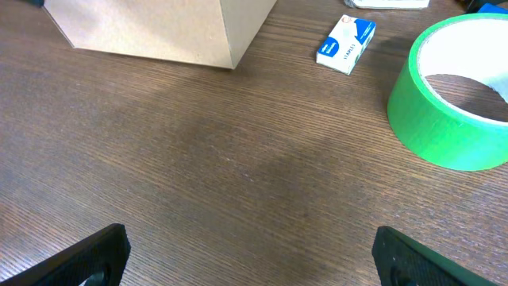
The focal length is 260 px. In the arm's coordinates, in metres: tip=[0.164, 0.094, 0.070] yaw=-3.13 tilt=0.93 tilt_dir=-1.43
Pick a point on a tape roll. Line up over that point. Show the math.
Tape roll: at (457, 139)
Spot straight below the gripper: (274, 255)
Offset right in the image ≈ 0.112 m
Offset up in the image ≈ 0.059 m
Image right, in the arm's axes = (cos(yaw), sin(yaw)) = (cos(-3.13), sin(-3.13)) = (-1.000, -0.012)
Image up, in the arm's axes = (-sin(yaw), cos(yaw)) = (0.012, -1.000)
Move = offset right × image right + offset up × image up = 0.112 × (-1.000, -0.012) + 0.059 × (0.012, -1.000) = (-0.111, -0.060) m
Goal = tip + move = (0.164, 0.094) + (-0.111, -0.060) = (0.053, 0.034) m
Length of the move = √((-0.111)² + (-0.060)²) = 0.126 m
Already lined up (within 0.02 m)? 0.126 ≥ 0.02, so no
